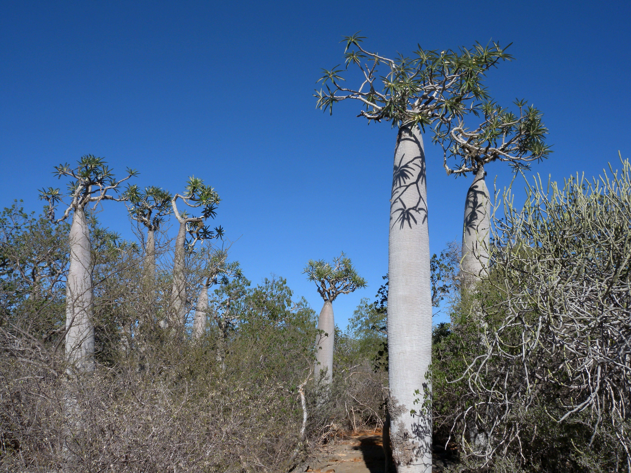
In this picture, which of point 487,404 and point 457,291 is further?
point 457,291

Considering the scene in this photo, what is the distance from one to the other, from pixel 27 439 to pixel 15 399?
704 mm

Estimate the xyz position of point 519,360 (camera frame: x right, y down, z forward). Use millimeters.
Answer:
(2055, 1253, 4316)

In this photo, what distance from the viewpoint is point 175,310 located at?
795 centimetres

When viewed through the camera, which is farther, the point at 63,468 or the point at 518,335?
the point at 518,335

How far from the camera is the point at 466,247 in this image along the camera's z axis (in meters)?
8.08

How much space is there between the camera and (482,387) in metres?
4.60

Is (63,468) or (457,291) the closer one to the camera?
(63,468)

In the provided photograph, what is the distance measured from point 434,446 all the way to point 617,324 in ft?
16.9

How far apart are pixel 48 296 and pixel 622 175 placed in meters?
11.6

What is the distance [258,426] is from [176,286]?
11.3 ft

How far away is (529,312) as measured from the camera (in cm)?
449

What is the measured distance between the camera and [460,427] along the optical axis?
6.30 m

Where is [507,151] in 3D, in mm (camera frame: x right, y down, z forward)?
(3677, -1619, 8180)

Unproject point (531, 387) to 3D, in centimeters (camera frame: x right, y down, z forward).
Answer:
(212, 148, 419)

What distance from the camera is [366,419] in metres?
11.0

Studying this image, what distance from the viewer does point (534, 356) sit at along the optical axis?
4.27 metres

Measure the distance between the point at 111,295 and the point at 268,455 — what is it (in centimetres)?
417

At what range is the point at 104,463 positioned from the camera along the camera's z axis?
3.86 meters

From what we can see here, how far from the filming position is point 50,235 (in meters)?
13.3

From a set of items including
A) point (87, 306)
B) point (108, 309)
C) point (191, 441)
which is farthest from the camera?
point (108, 309)

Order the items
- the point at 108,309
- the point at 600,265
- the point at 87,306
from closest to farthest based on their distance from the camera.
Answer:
1. the point at 600,265
2. the point at 87,306
3. the point at 108,309

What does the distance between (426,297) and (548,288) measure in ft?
6.93
